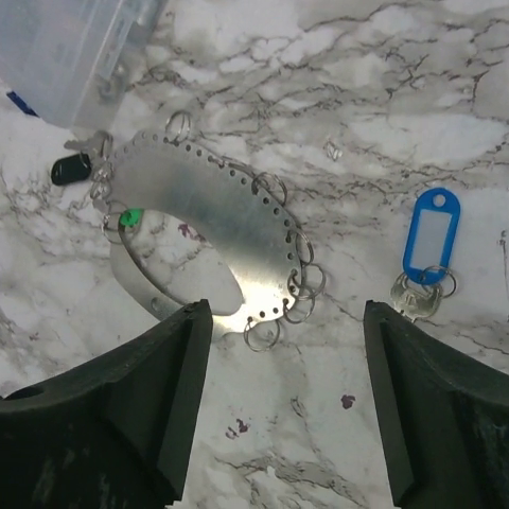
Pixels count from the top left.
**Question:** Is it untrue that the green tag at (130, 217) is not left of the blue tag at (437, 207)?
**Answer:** Yes

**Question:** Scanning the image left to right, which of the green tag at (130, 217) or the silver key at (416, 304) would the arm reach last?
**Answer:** The silver key

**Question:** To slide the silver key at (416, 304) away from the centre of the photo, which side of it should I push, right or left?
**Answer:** Left

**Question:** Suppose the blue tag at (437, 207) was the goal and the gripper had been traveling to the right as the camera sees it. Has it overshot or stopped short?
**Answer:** Stopped short

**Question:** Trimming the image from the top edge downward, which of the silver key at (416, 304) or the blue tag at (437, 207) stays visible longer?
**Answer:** The silver key

